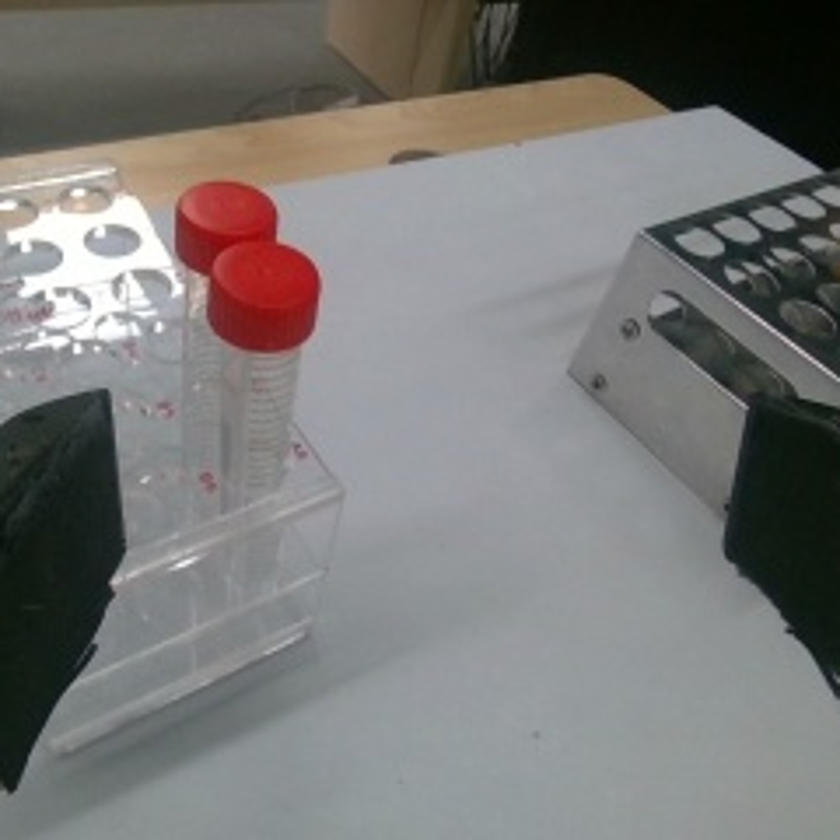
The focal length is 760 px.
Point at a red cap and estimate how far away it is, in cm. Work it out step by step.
Pixel: (267, 278)
Opposite edges: (210, 288), (317, 306)
Size in pixels = sqrt((317 - 210)**2 + (306 - 288)**2) = 109 px
Actual size ~ 2.0 cm
Distance = focal length * actual size / size in pixels = 760 * 2.0 / 109 = 13.9 cm
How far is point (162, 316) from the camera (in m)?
0.21
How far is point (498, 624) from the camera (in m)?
0.24
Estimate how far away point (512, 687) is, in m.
0.23
